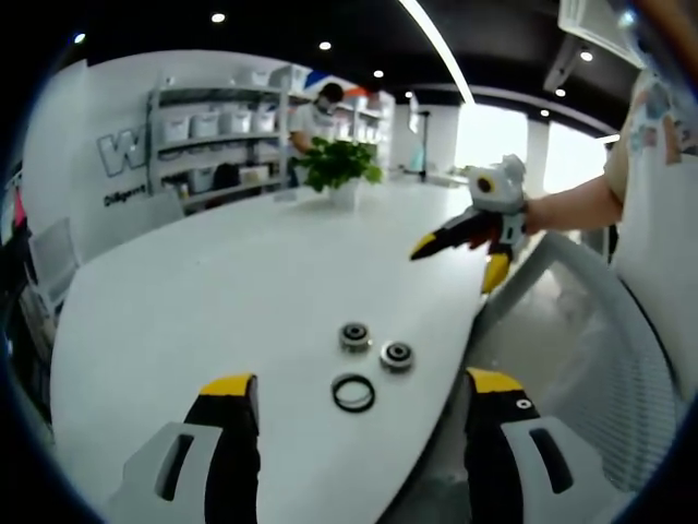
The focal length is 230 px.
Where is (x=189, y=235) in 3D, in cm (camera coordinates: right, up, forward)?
(-60.9, 12.2, 68.3)

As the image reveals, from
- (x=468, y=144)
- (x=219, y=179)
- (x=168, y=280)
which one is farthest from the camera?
(x=468, y=144)

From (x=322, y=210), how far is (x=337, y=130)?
290.2cm

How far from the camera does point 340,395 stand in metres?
0.227

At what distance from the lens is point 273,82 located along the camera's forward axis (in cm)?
188.4

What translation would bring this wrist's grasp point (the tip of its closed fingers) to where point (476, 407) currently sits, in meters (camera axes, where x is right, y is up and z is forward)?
(0.044, 0.004, -0.045)

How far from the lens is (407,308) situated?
14.52 inches

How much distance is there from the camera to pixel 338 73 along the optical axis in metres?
2.927

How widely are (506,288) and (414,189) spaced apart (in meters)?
1.334

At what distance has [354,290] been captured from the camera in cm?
41.0

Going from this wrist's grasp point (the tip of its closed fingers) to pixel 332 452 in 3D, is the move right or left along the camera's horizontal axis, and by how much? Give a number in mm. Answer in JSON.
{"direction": "left", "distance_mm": 26}

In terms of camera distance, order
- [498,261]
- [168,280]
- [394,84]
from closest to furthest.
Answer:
[498,261] → [168,280] → [394,84]

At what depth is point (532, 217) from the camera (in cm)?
26.7

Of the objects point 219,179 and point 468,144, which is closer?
point 219,179

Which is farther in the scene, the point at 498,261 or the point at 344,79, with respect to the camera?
the point at 344,79

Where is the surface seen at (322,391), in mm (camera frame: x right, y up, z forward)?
(-38, -136, 231)

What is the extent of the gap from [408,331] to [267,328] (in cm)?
20.5

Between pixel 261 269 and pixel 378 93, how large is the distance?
457.7cm

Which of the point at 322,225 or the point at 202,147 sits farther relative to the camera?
the point at 202,147

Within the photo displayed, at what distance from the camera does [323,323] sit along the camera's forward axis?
33.2 cm

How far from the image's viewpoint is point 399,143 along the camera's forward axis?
4.544 m

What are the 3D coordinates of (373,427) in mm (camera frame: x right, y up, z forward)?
(17, -158, 193)

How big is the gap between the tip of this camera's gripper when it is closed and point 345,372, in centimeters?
15.5

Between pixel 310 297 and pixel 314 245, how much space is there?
233 millimetres

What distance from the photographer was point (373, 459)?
16.1 cm

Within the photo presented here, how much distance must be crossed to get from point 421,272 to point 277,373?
1.134ft

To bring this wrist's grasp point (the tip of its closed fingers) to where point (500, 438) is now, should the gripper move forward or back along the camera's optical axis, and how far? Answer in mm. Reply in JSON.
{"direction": "back", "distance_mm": 66}
